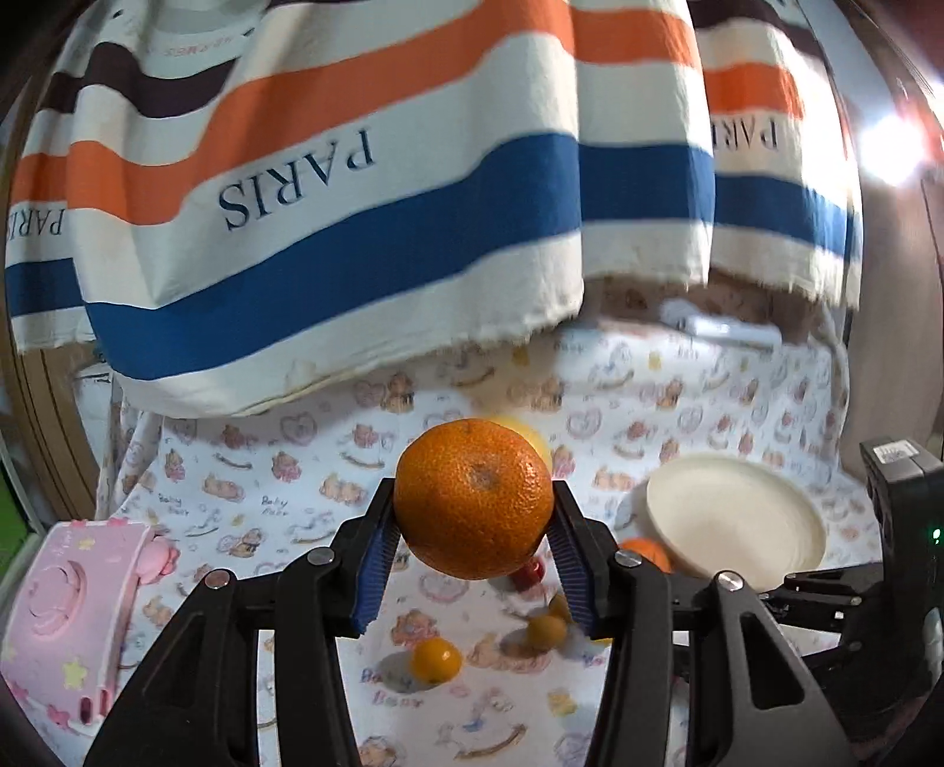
Question: Quick one: is the mandarin under 0.07 m wide?
Answer: Yes

Question: As seen in the photo, which lies farther from the camera: the mandarin or the printed cloth?
Answer: The printed cloth

Question: Tell me the distance between the camera and the striped curtain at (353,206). Round it.
Answer: Roughly 0.21 m

